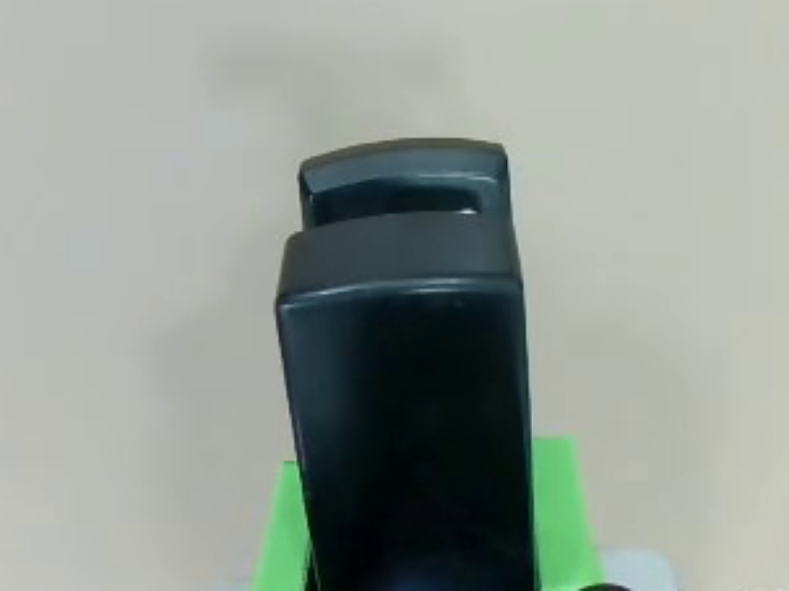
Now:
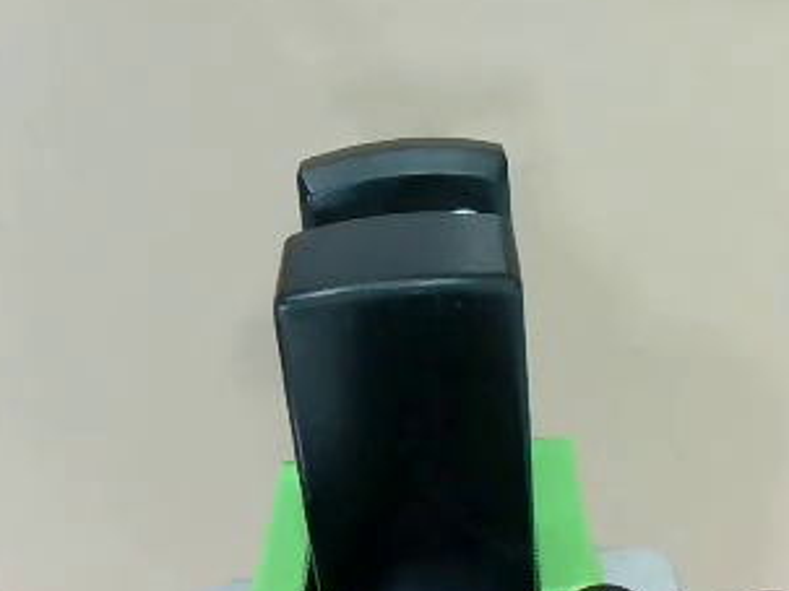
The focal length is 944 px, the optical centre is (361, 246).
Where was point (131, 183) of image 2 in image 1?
[128, 170]
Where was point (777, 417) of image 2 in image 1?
out of view
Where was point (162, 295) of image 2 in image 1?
[167, 300]
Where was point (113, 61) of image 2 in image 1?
[105, 26]
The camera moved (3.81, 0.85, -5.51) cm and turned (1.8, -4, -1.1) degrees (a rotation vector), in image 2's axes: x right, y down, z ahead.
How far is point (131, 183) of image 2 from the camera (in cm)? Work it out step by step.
Match in image 1: (128, 170)
Lens distortion: small
Corrected for the turn = (128, 170) rotated by (-1.8, 4, 1.1) degrees = (198, 197)
Disparity in x = 198 - 131 = 67 px
Pixels from centre = 198 - 361 = -163 px
Depth = (focal length · move right - pixels from centre · move ahead) / disparity = (944 · 3.81 - (-163) · (-5.51)) / 67 = (3596.64 - 898.13) / 67 = 2698.51 / 67 = 40.3 cm
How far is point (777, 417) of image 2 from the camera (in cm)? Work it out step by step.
Match in image 1: out of view, so can't triangulate
Estimated depth ≈ 37.9 cm
